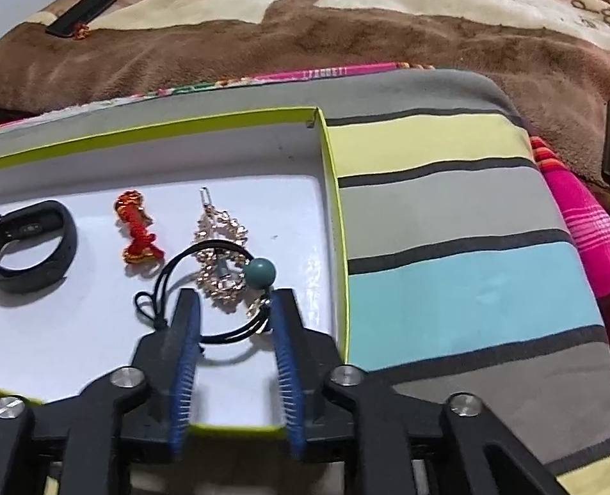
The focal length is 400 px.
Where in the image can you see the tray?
(333, 220)

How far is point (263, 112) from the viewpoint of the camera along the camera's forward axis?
0.193 meters

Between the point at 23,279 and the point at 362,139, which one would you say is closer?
the point at 23,279

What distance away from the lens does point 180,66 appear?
408 millimetres

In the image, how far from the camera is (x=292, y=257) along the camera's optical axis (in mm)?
177

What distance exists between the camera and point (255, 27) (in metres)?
0.480

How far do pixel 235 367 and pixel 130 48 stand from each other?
0.525 m

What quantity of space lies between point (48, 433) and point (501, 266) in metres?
0.172

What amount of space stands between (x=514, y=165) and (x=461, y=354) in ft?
0.376

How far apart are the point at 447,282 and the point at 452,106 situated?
0.130 meters

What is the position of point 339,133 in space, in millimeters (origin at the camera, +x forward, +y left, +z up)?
(227, -22, 66)

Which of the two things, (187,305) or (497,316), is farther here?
(497,316)

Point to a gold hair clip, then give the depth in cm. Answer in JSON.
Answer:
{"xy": [221, 235], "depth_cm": 17.7}

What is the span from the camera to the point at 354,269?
0.171 meters

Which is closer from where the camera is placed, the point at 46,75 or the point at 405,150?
the point at 405,150

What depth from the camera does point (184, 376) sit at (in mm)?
86

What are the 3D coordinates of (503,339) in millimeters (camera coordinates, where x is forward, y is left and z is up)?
(141, -80, -38)

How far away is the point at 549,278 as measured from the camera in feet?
0.502

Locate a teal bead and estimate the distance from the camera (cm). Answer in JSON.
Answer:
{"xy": [260, 272], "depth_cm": 15.6}

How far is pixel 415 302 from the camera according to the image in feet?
0.513
